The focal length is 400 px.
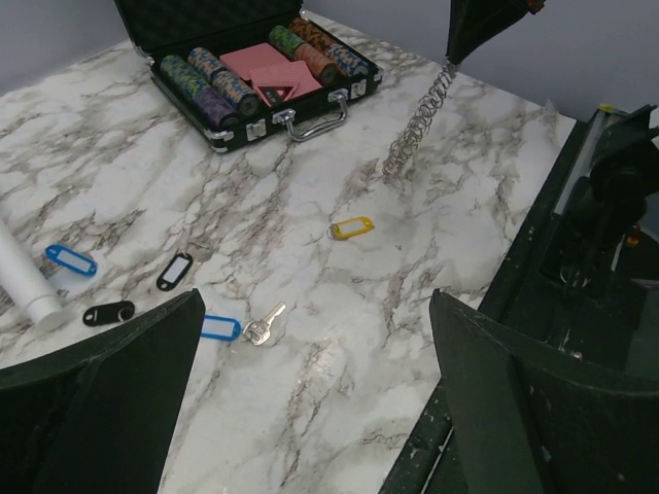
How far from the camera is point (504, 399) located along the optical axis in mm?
87

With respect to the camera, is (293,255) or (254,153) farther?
(254,153)

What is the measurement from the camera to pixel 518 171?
56.9 cm

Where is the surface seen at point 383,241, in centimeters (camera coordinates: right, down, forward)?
(6.0, -1.2, 47.4)

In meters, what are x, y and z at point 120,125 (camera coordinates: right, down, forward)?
(-0.295, -0.177, 0.559)

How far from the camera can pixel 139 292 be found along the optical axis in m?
0.410

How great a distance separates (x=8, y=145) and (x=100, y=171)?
13.4 centimetres

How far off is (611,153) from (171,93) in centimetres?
54.4

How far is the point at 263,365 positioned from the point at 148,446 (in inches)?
10.83

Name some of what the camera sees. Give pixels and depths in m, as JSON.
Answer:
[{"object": "blue-tagged key", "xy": [221, 327], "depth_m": 0.391}, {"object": "yellow tag", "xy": [352, 226], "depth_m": 0.479}, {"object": "open black poker-chip case", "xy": [247, 72], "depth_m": 0.611}, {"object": "white cylinder", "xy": [26, 283], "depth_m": 0.374}]

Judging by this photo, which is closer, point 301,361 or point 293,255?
point 301,361

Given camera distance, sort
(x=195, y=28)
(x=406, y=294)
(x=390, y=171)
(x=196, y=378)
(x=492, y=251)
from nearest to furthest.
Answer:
(x=196, y=378) < (x=406, y=294) < (x=492, y=251) < (x=390, y=171) < (x=195, y=28)

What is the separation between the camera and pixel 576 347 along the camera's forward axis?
1.347ft

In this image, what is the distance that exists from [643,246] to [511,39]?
40.7 centimetres

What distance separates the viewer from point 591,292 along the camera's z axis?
0.450 m

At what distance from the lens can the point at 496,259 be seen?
472mm

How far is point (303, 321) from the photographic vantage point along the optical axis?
1.332 feet

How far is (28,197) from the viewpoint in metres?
0.472
